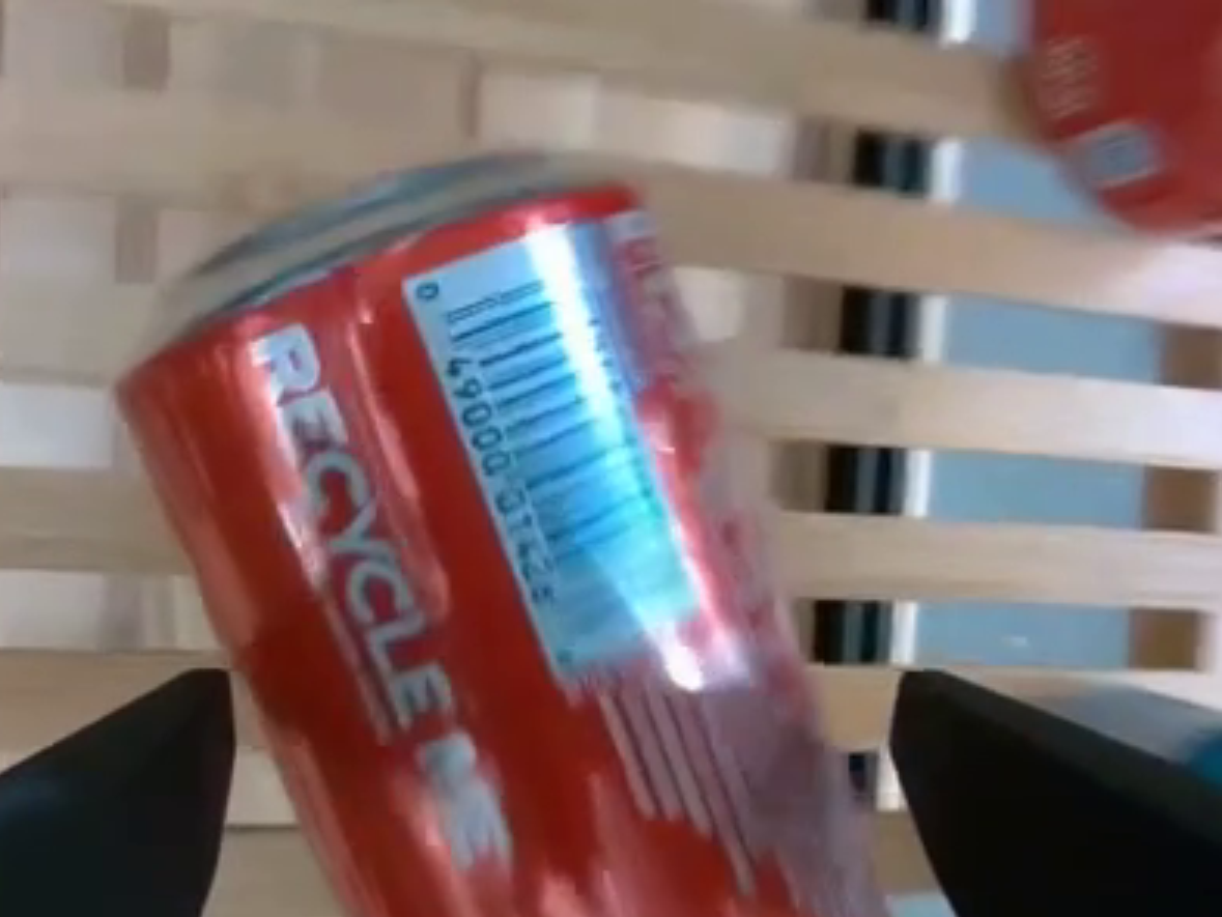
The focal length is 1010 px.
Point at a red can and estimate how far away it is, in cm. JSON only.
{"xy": [533, 592], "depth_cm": 9.0}
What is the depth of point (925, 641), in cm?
18.6
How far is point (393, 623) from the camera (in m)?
0.091
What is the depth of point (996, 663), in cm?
19.0
